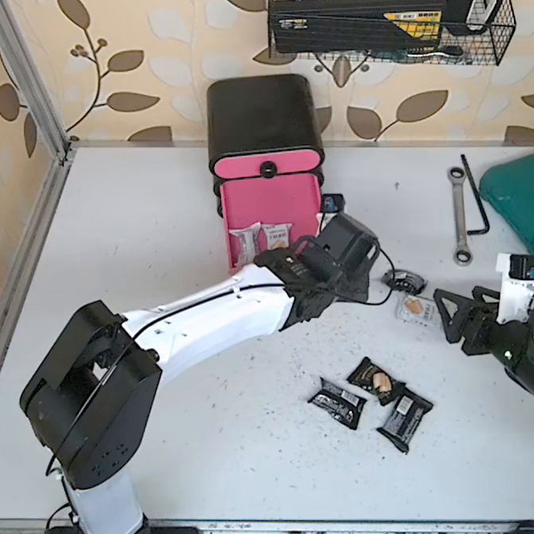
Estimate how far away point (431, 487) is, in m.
0.816
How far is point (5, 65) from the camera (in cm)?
107.8
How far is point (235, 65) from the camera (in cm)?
111.5
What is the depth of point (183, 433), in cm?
87.9
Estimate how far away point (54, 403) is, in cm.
48.5
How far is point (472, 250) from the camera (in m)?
1.063
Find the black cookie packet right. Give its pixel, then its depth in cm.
(401, 423), 85.6 cm
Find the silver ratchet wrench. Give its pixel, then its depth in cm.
(462, 257), 104.7 cm
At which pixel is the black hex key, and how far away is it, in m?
(463, 157), 1.200 m
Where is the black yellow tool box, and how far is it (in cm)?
(421, 9), 82.3 cm
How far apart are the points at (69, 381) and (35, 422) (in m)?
0.050
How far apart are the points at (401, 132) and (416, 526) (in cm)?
74.0
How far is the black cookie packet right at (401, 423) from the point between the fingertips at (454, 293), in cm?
20.5
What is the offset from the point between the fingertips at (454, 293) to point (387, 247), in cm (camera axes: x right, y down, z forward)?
-6.7, -5.0, 21.7
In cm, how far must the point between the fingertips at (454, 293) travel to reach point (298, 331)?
26.6
